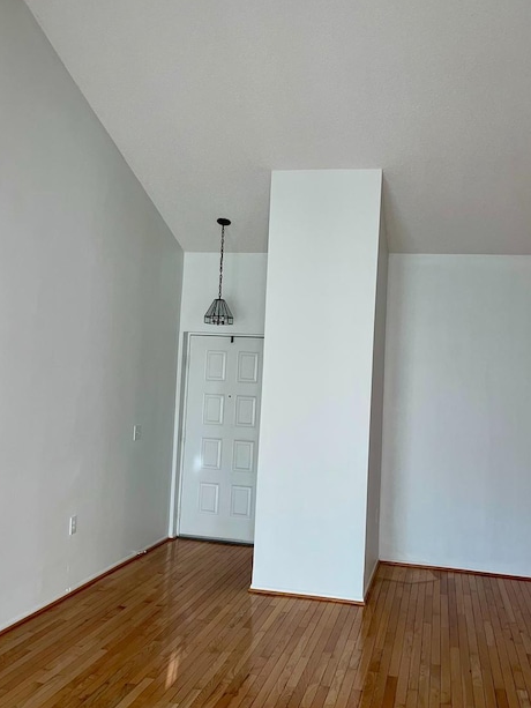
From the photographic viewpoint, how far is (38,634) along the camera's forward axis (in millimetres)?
4005

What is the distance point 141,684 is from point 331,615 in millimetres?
1597

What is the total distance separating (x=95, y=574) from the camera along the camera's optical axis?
5.10 m

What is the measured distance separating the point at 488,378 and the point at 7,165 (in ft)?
13.6

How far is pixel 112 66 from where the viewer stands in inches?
178

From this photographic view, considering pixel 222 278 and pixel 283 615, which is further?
pixel 222 278

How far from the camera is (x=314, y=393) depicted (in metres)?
5.10

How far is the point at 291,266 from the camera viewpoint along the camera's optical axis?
5.19 m

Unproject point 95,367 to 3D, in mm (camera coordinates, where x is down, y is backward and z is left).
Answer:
(93, -4990, 1151)

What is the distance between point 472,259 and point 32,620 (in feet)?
14.3

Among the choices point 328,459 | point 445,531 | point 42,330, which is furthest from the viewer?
point 445,531

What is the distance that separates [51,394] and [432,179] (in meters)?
2.95

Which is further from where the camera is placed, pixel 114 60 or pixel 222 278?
pixel 222 278

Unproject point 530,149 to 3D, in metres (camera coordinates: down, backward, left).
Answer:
(-1.32, -4.84, -1.71)

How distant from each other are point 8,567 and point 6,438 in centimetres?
71

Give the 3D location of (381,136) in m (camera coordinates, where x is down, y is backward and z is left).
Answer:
(-1.41, -4.82, -0.75)

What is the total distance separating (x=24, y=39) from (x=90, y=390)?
7.18 ft

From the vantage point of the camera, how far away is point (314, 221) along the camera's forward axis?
204 inches

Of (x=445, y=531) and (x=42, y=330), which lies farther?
(x=445, y=531)

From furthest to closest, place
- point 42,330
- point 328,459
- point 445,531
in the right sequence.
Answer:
point 445,531 > point 328,459 > point 42,330

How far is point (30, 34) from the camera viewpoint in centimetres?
408

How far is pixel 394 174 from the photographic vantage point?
517 centimetres

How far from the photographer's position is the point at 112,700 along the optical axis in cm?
324
